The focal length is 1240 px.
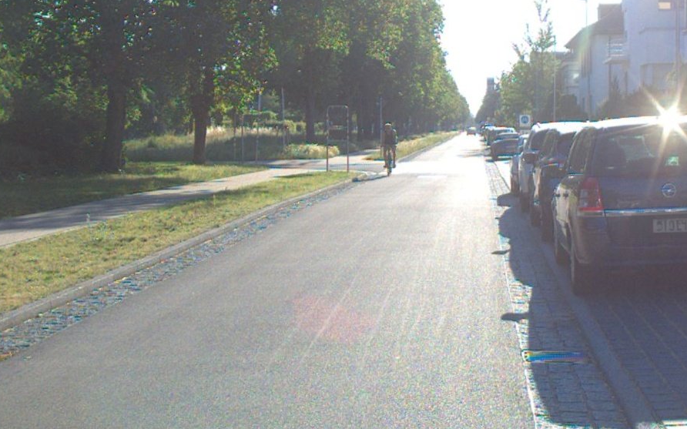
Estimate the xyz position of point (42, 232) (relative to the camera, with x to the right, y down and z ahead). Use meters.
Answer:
(-4.25, 0.23, 18.02)

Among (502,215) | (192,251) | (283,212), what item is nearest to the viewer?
(192,251)

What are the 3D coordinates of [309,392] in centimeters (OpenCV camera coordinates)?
(-21, 103, 771)

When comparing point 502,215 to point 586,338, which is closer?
point 586,338

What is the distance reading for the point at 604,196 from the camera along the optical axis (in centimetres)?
1121

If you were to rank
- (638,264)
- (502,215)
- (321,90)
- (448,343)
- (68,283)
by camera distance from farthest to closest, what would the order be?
(321,90) > (502,215) > (68,283) > (638,264) > (448,343)

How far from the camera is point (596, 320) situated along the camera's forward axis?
1038cm

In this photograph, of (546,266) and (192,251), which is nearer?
(546,266)

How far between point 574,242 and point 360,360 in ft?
13.6

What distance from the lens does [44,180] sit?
3042 centimetres

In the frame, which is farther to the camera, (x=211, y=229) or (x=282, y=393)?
(x=211, y=229)

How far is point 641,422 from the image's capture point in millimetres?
6827

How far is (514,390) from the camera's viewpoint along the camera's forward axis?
25.8 ft

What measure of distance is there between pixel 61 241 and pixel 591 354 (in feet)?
32.6

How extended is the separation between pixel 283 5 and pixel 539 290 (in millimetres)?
29632

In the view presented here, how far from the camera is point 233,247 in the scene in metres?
17.6

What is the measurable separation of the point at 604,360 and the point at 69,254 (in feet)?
29.1

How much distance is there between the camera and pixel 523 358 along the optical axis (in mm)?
8936

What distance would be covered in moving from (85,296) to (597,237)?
519 centimetres

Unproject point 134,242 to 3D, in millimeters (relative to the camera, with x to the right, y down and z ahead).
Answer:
(-2907, 362, 17701)

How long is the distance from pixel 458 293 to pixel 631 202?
1.97m

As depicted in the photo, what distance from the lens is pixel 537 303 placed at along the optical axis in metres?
11.7

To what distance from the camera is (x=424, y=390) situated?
25.4ft
